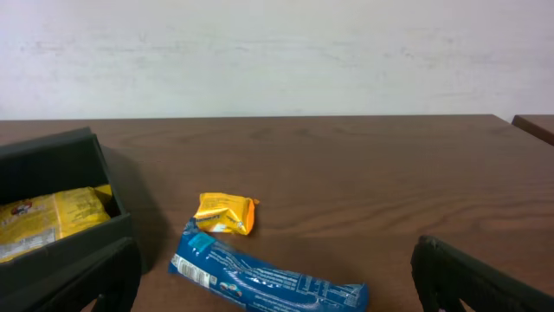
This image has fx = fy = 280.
Operator: If the items were numbered upward starting from the bottom of the picture, which of the blue wrapper or the yellow packet near (223,216) gets the larger number?
Robot: the yellow packet
Operator: If one arm comes in from the left edge of the photo and another from the right, which arm is nearer to the dark box near (53,164), left or right?
Robot: left
Operator: Suppose the dark box near (53,164) gets nudged to the right in the picture; would it end up more centred?
Robot: yes
